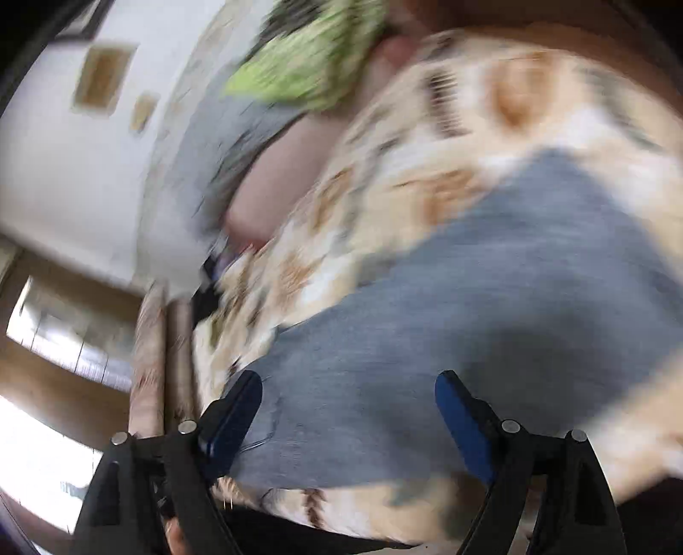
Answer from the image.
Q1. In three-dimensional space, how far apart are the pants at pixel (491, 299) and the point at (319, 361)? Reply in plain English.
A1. Somewhere around 18.9 cm.

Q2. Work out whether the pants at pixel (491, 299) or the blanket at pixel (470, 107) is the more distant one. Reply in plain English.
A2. It would be the blanket.

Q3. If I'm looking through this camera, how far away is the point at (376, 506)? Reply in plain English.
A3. The depth is 17.4 cm.

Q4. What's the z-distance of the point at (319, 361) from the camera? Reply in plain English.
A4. Depth: 27.9 cm.

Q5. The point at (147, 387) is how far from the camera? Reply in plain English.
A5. About 59.4 cm from the camera.

